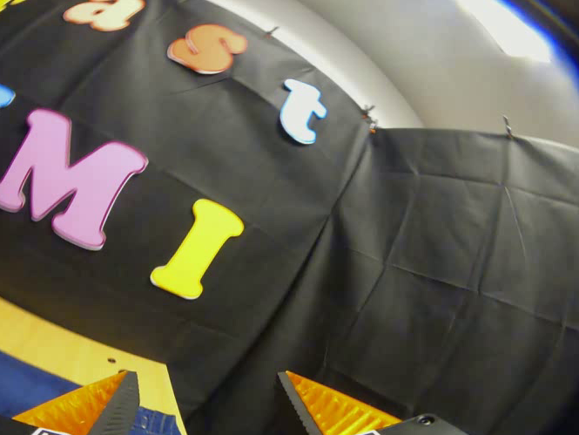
the surface at [339, 164] distance to camera ... 101.0 cm
the surface at [41, 75]/the surface at [311, 364] farther from lens ... the surface at [311, 364]
distance from camera to the surface at [39, 316] ... 48.3 cm
sensor-to-surface at [125, 355] distance ... 59.7 cm
